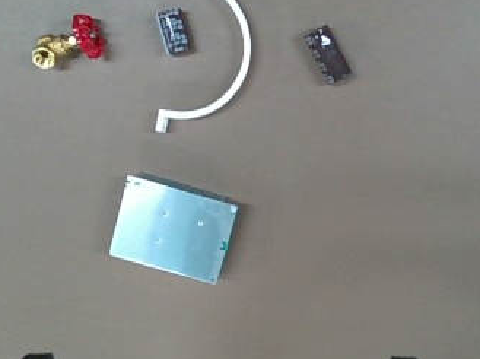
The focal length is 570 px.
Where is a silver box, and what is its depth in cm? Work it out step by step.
Pixel: (172, 225)
Endpoints: (120, 212), (227, 242)
Size in the image = sqrt((227 - 120)^2 + (242 - 212)^2) = 111 px
Physical size ≈ 12.8 cm
Distance from the camera = focal length * physical size / size in the image = 570 * 12.8 / 111 = 65.7 cm
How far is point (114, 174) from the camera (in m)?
0.679
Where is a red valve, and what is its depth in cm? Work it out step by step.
Pixel: (88, 35)
Endpoints: (79, 13), (96, 58)
Size in the image = sqrt((96 - 79)^2 + (58 - 13)^2) = 48 px
Physical size ≈ 5.1 cm
Distance from the camera = focal length * physical size / size in the image = 570 * 5.1 / 48 = 60.6 cm
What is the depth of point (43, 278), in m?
0.702
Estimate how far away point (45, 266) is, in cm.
70.0
